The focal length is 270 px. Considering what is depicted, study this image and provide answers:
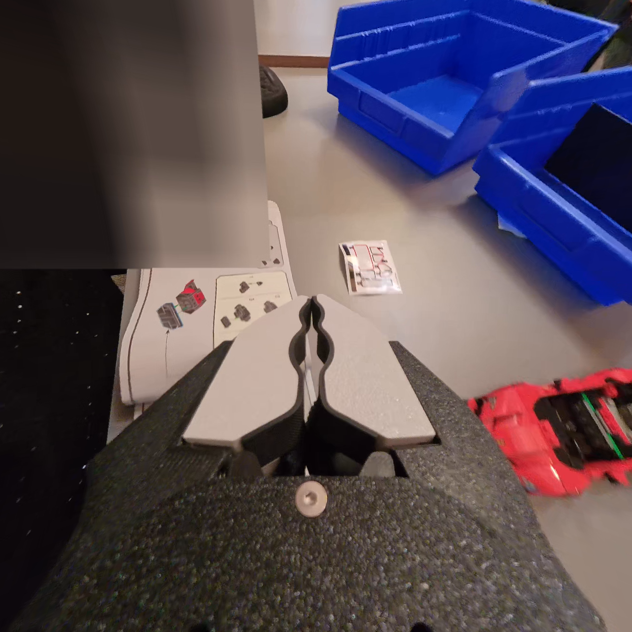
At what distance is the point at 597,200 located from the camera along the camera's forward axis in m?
0.328

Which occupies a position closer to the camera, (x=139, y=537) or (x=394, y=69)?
(x=139, y=537)

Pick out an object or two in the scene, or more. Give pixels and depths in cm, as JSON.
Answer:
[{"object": "red lego car", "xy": [561, 434], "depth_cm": 18.3}]

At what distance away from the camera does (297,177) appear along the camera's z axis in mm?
318

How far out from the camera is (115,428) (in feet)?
0.589

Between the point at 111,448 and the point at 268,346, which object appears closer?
the point at 268,346

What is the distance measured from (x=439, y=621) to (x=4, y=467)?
0.777ft

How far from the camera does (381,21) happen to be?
347 mm

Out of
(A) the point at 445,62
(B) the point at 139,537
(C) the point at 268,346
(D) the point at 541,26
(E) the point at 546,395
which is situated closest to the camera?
(B) the point at 139,537

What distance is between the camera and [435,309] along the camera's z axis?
0.250m

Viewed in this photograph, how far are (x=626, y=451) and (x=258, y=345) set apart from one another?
272 millimetres

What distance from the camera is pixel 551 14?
1.178 ft

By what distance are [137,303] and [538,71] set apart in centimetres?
45.3

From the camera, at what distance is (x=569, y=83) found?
0.855ft

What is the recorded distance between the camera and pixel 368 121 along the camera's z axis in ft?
1.167

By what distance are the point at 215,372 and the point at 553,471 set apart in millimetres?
217

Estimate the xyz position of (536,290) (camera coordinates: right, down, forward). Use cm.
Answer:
(22.5, -2.6, 27.1)

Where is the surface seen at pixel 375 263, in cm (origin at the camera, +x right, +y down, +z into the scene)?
(6.0, -5.3, 26.4)
